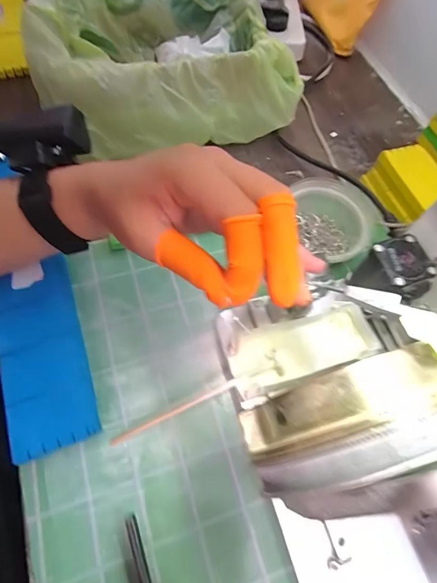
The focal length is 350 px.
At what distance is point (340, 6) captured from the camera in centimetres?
53.1

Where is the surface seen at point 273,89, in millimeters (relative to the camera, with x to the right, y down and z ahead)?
(61, -226, 385)

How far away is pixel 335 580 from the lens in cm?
25.4

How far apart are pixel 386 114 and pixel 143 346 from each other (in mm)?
480

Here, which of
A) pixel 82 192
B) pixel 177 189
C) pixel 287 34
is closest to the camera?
pixel 177 189

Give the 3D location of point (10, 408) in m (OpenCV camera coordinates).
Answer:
(-0.167, 0.093, 0.286)

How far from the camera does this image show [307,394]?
0.495ft

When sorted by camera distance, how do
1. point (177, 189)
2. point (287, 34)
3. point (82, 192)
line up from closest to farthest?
1. point (177, 189)
2. point (82, 192)
3. point (287, 34)

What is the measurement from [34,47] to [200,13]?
0.628ft

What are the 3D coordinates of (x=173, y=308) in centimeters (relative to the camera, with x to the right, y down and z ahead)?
(-4.5, 1.7, 35.7)

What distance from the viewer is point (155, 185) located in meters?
0.193

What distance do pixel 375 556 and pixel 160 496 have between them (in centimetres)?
16.7

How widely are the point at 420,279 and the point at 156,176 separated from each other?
0.680 feet

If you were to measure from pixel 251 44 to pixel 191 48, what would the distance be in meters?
0.083

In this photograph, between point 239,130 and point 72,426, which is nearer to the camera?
point 72,426

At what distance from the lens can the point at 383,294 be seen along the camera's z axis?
0.184 meters

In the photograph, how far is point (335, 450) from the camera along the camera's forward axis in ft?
0.430

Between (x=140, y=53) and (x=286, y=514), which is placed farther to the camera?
(x=140, y=53)

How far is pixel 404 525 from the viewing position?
0.889ft

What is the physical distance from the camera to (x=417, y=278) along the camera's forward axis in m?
0.261

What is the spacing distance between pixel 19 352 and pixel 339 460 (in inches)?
11.10

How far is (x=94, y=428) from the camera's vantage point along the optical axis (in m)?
0.287

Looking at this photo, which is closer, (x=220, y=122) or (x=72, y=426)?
(x=72, y=426)
